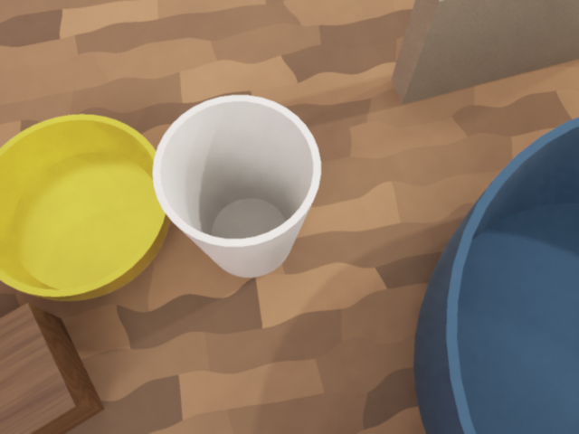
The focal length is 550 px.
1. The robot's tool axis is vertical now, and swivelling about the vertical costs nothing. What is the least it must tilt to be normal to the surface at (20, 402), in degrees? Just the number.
0
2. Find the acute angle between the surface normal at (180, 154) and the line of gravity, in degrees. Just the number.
83
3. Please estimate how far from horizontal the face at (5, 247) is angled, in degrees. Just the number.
69
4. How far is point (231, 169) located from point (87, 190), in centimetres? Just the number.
8.7
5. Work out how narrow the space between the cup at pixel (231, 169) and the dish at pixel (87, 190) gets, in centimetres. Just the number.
1.1
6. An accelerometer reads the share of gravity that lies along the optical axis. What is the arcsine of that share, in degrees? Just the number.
69
